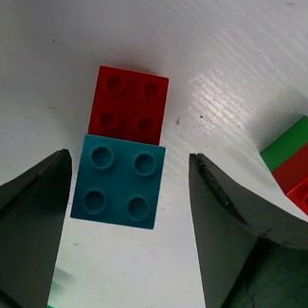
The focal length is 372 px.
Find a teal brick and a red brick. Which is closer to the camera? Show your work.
Teal brick: pixel (118, 183), depth ≈ 13.9 cm
Red brick: pixel (128, 104), depth ≈ 15.9 cm
Comparison: 13.9 < 15.9
Closer: teal brick
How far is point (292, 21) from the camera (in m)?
0.173
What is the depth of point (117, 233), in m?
0.220
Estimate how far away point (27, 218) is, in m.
0.097
